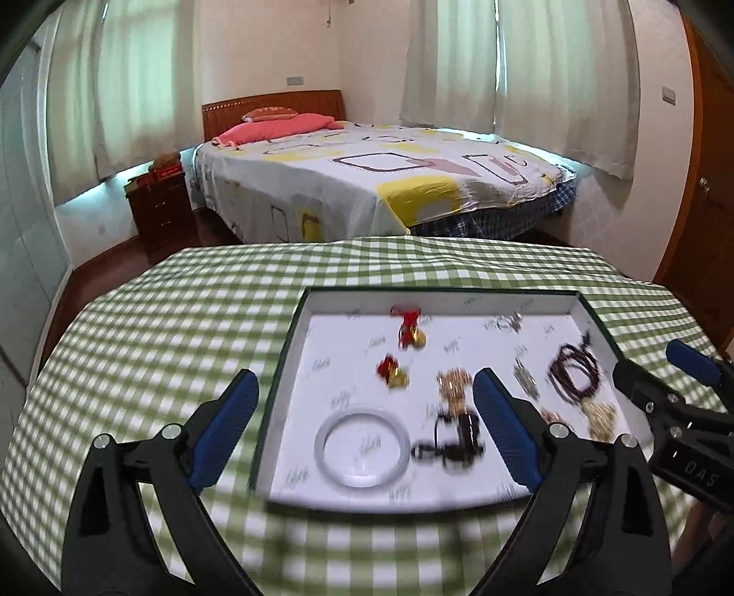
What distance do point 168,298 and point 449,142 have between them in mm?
1342

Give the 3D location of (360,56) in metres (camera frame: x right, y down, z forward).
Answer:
(-0.063, -2.192, 1.889)

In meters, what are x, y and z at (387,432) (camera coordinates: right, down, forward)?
(0.016, 0.103, 0.197)

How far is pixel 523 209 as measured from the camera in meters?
0.853

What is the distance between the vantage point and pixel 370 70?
75.13 inches

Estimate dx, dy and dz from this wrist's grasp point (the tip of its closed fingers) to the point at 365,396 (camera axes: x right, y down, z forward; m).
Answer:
(-0.001, 0.049, 0.095)

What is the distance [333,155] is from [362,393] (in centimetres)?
72.5

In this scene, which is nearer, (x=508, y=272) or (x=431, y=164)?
(x=508, y=272)

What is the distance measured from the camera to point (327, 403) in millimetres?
220

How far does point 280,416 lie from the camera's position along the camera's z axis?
19.7 cm

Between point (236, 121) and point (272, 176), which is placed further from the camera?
point (236, 121)

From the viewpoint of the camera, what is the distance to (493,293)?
288mm

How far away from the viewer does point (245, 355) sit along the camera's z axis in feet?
0.856

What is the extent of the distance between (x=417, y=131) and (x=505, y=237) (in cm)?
112.4

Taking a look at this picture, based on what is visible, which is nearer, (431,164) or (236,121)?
(431,164)

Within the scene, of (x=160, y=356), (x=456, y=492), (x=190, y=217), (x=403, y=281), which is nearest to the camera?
(x=456, y=492)

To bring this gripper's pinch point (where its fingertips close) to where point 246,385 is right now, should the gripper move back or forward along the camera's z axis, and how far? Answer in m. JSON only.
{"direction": "back", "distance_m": 0.034}

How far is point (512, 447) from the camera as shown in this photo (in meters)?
0.071

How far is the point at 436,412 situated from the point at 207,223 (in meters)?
2.216

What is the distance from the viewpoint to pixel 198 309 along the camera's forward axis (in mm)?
317

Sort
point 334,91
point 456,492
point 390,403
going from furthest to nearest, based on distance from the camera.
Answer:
point 334,91 > point 390,403 > point 456,492

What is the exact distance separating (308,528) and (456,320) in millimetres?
245

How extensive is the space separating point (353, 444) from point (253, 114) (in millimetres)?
2287

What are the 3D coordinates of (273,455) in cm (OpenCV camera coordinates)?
(-6.7, 11.4, 17.1)

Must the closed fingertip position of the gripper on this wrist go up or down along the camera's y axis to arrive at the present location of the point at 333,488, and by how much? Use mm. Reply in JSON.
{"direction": "down", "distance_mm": 97}

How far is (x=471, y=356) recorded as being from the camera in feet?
0.838

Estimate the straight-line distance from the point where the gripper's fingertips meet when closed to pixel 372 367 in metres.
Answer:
0.123
